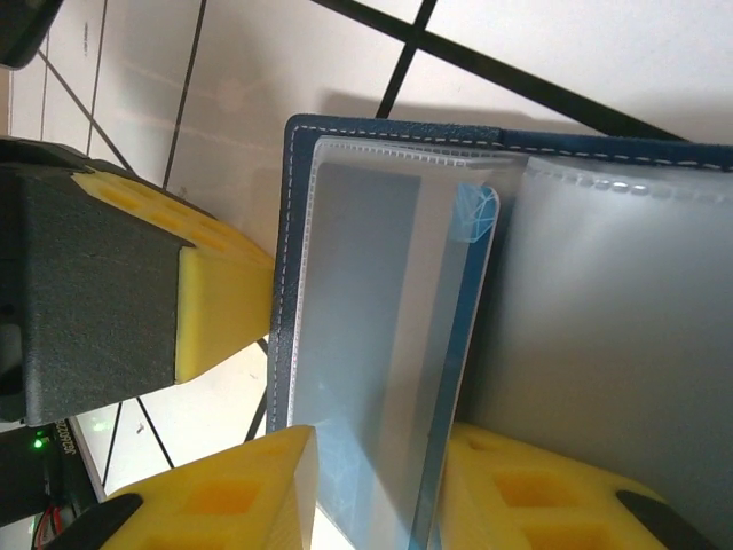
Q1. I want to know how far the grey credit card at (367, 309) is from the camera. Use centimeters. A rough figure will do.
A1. Approximately 10 centimeters

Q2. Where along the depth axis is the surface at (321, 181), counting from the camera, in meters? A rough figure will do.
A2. Approximately 0.10 meters

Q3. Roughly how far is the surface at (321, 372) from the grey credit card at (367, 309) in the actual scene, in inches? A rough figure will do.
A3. Approximately 1 inch

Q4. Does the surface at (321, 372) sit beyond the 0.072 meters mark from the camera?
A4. Yes

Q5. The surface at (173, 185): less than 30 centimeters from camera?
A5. Yes

